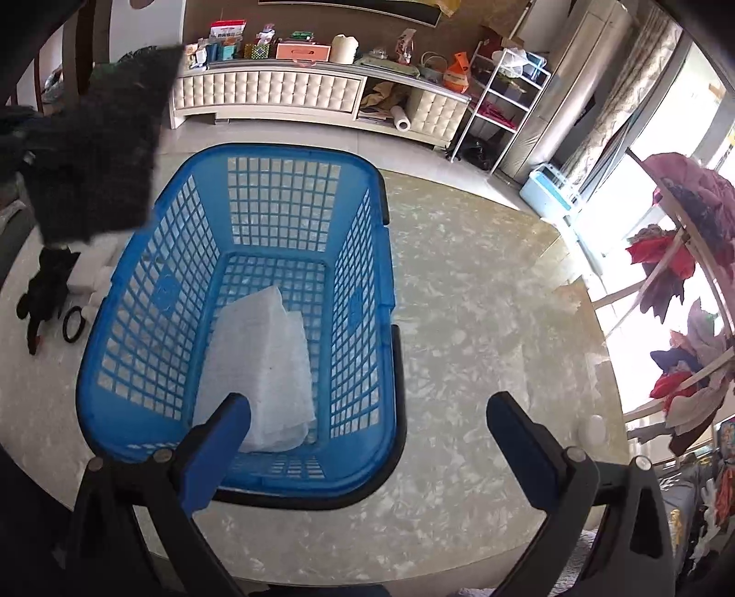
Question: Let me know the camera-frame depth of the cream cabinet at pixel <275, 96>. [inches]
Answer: around 43.1 in

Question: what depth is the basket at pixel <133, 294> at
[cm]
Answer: around 13.6 cm

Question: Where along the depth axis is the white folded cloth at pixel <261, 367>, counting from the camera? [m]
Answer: around 0.186 m

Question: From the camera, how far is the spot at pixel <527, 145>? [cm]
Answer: around 129.4 cm

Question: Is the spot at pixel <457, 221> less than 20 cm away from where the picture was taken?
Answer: nope

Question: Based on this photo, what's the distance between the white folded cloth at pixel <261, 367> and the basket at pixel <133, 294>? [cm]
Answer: around 10.6 cm

